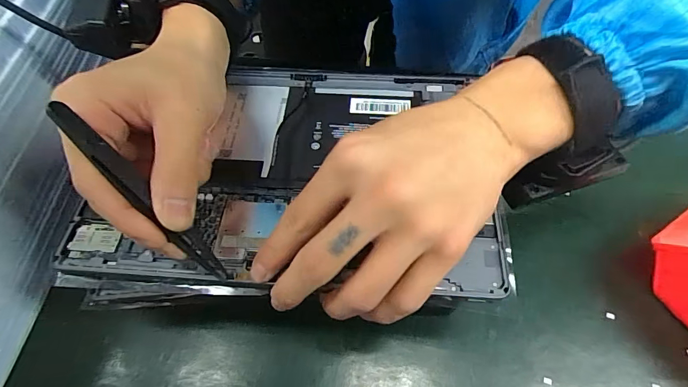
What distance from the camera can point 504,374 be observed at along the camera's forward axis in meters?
0.274

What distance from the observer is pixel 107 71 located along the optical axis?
0.683 ft

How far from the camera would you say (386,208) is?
17.2cm

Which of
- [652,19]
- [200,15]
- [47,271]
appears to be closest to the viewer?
[652,19]

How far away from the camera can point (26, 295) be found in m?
0.280

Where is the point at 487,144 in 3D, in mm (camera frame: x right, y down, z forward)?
(72, -24, 199)

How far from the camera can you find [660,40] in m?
0.187

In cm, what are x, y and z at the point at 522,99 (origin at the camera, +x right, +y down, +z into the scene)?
(9.3, -4.9, 20.6)

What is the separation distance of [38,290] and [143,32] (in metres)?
0.200

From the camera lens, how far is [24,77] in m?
0.271

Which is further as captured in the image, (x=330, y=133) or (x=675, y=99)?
(x=330, y=133)

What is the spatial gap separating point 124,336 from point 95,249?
0.279 feet

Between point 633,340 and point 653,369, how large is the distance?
0.066 ft

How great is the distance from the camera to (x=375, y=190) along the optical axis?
0.569 feet

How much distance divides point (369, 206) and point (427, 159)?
0.035m

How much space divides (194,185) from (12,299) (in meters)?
0.180

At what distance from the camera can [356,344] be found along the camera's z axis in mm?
283

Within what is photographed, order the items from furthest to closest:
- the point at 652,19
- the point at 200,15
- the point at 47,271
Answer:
the point at 47,271
the point at 200,15
the point at 652,19

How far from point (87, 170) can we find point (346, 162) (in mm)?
123

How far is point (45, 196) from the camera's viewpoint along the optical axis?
0.291 metres

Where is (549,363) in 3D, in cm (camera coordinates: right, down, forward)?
(14.4, 11.9, 27.8)

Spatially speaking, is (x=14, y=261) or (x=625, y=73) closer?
(x=625, y=73)

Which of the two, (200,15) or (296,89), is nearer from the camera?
(200,15)
